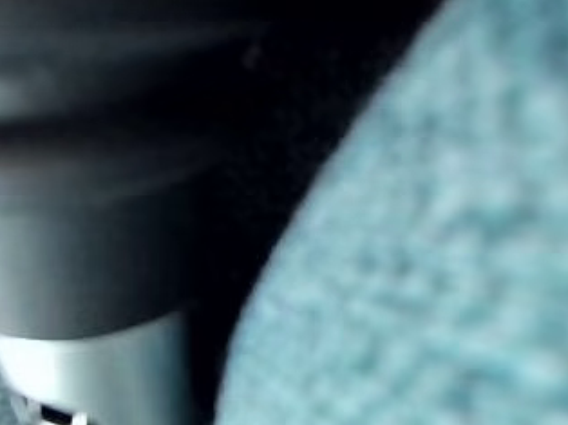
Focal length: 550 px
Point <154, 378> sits 3 in from the camera.
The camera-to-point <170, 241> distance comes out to 3 in.
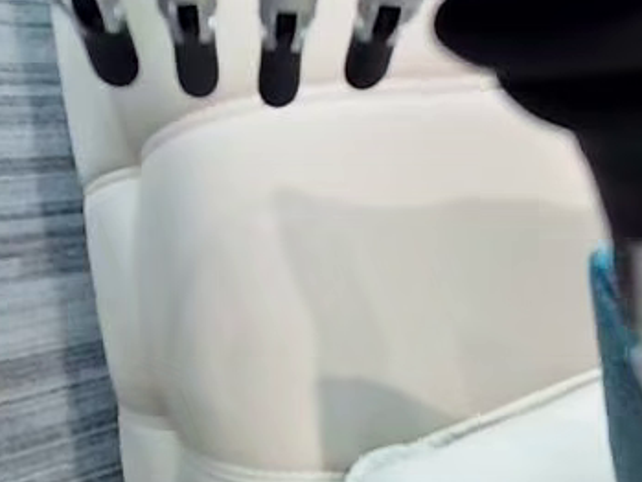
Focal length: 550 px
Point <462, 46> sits 3 in from the camera.
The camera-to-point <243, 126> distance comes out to 11 in.
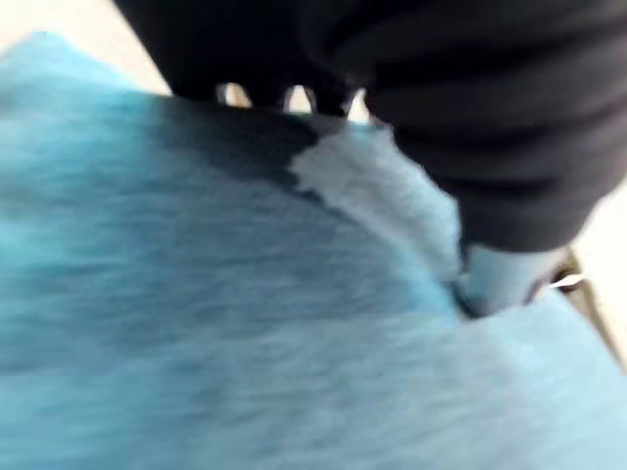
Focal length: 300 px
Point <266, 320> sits 3 in from the camera.
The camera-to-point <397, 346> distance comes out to 3 in.
